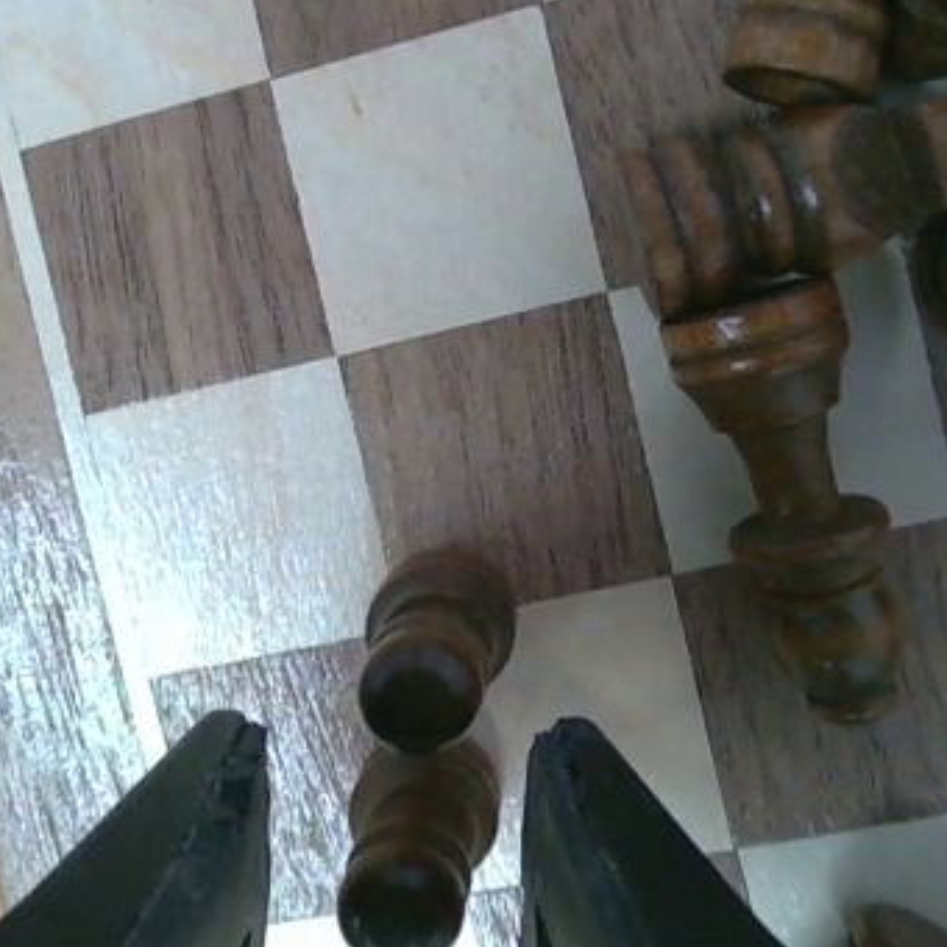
> What left/right and up/down correction puts the dark pawn at (413, 870) dead ahead of the jaws? I need it in millimetres. Roughly is fine. Reply in plain English.
About 0 millimetres to the right and 1 millimetre down.
